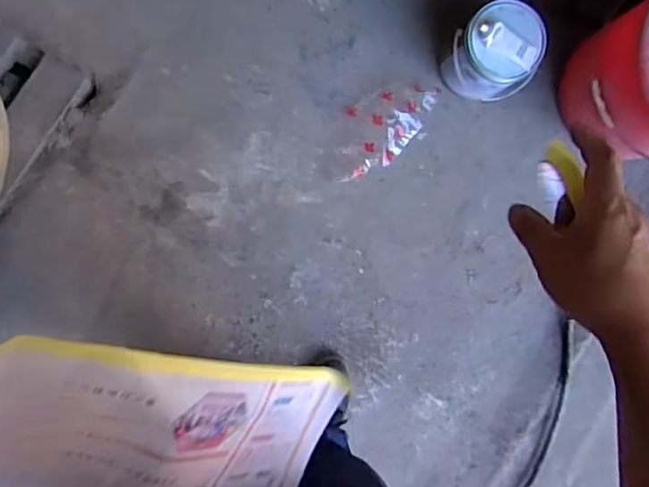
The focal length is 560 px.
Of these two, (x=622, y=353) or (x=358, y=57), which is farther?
(x=358, y=57)

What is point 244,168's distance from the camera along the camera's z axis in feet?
3.969

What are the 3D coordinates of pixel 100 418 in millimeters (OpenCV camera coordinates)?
(-180, 140, 437)

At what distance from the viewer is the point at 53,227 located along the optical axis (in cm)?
115.7

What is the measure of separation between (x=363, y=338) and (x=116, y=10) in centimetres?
86.5

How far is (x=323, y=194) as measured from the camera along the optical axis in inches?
48.26

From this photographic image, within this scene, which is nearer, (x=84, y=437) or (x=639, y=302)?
(x=639, y=302)

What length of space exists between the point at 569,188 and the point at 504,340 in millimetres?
967

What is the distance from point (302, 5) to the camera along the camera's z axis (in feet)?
4.023

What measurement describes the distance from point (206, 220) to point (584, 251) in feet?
3.023

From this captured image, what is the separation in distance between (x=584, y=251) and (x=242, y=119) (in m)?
0.942

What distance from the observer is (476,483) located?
1.263 meters

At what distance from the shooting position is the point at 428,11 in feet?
4.150

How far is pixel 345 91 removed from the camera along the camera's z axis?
4.083 feet

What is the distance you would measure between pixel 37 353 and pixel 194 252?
0.832m

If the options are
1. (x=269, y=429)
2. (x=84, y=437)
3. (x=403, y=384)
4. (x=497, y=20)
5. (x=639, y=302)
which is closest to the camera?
(x=639, y=302)

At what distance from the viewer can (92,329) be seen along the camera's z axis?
1130 millimetres

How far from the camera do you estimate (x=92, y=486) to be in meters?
0.473

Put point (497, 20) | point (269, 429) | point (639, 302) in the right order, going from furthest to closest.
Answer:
1. point (497, 20)
2. point (269, 429)
3. point (639, 302)

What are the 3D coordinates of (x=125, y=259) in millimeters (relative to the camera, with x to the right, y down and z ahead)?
(-414, 35, 1133)

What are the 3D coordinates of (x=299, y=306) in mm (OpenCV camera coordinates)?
(-60, 136, 1215)

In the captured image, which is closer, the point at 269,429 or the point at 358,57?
the point at 269,429

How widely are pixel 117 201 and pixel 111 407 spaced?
0.820 metres
